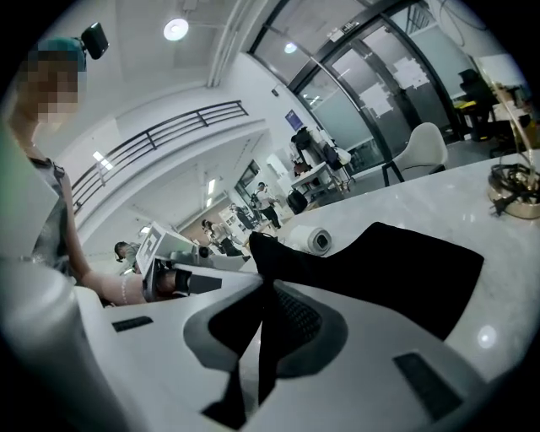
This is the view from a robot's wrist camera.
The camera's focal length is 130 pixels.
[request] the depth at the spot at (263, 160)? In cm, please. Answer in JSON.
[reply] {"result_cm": 398.0}
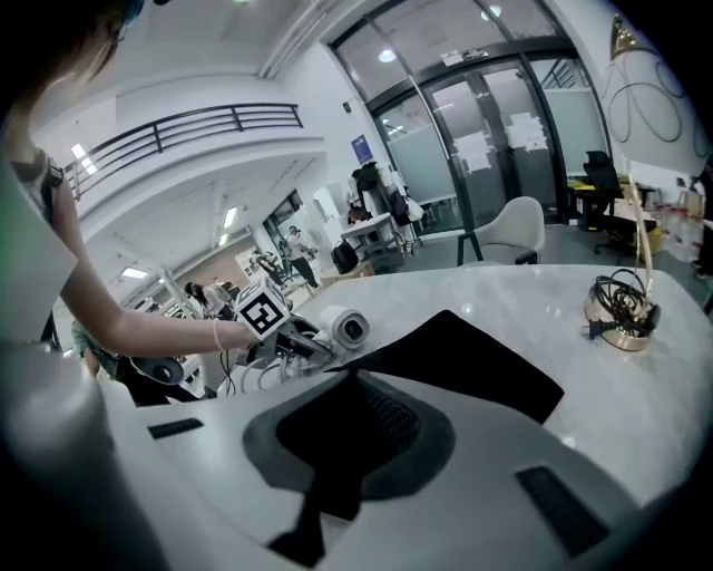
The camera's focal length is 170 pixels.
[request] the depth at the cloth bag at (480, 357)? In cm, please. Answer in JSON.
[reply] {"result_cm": 20.8}
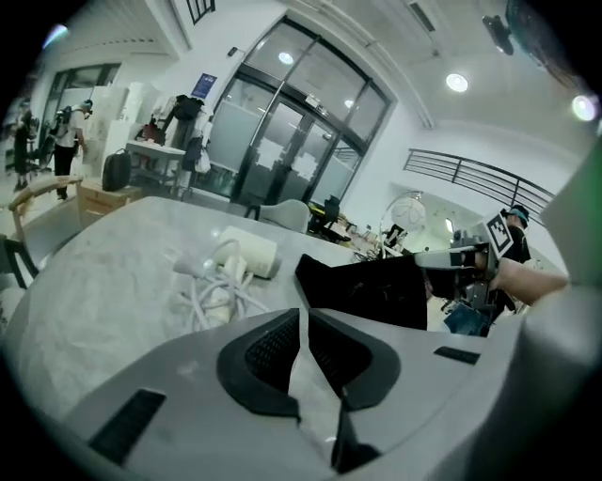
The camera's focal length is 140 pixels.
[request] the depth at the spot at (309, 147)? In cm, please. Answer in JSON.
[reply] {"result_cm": 281.2}
